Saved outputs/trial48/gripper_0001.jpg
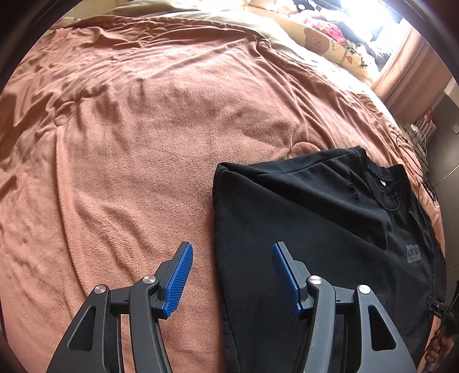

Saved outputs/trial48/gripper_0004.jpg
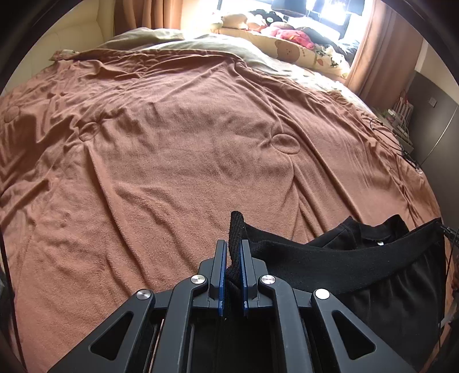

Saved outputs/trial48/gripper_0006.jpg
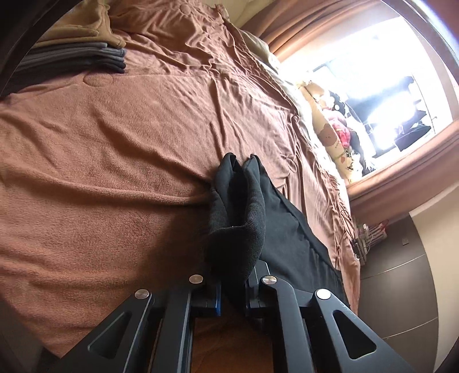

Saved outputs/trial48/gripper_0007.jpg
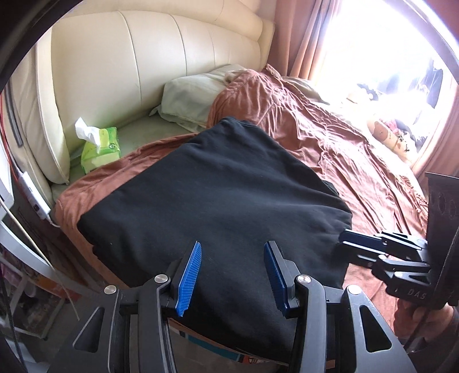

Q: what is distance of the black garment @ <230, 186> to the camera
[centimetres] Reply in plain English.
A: Roughly 22.2 centimeters.
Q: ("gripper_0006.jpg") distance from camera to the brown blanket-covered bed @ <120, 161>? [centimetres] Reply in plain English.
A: Approximately 17.5 centimeters.
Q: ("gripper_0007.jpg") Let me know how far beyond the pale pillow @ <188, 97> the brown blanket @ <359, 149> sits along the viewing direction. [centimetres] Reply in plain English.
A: My estimate is 29.7 centimeters.
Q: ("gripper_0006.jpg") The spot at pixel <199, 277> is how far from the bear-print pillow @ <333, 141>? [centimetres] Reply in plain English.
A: 176.5 centimeters or so.
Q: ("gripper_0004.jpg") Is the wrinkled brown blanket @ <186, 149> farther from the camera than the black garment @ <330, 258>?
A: yep
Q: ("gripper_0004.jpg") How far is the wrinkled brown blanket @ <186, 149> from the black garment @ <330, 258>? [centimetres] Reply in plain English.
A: Best guess: 24.3 centimeters.
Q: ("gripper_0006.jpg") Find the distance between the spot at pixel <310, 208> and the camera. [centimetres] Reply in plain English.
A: Approximately 54.1 centimeters.
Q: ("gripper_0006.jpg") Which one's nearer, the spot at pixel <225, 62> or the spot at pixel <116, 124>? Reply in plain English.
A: The spot at pixel <116, 124>, I think.
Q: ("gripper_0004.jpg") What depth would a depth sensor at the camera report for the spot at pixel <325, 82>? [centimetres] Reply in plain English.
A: Roughly 80.5 centimeters.
